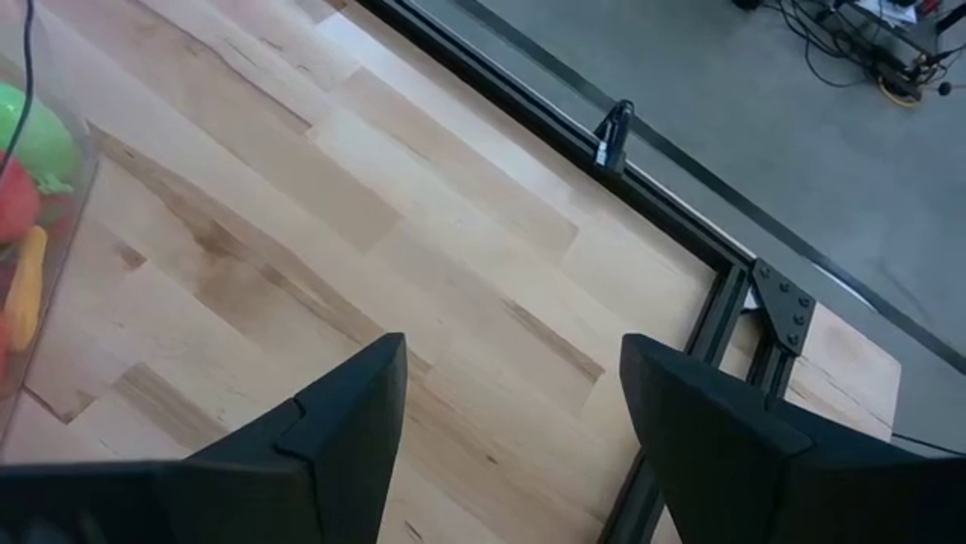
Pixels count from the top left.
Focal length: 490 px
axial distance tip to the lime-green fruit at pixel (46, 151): 209 mm
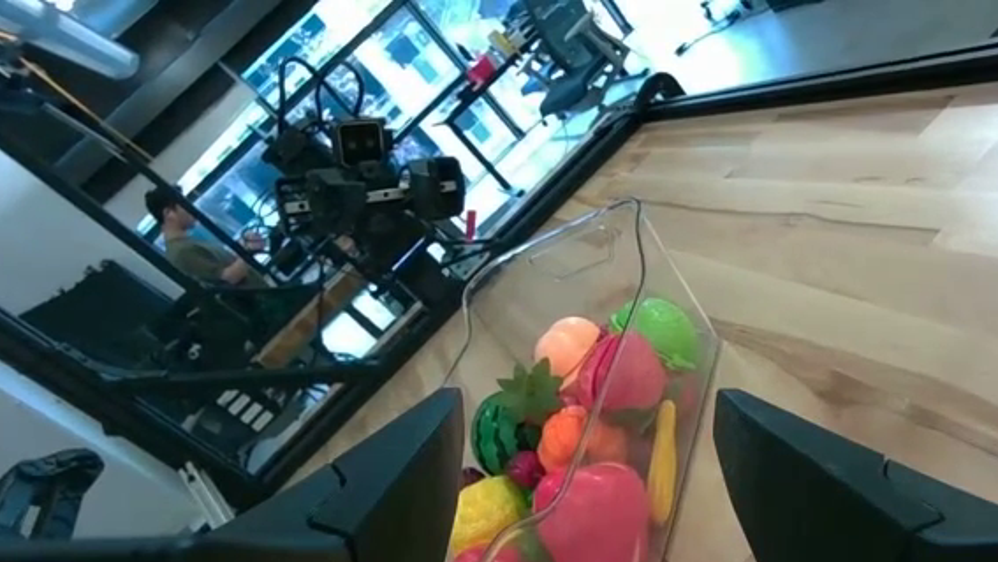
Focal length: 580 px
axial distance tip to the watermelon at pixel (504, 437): 190 mm
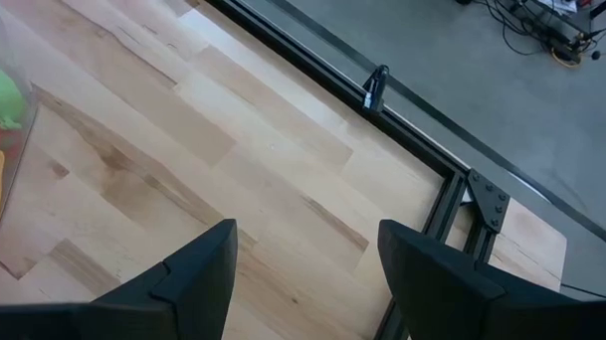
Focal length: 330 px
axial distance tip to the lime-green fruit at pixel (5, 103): 205 mm
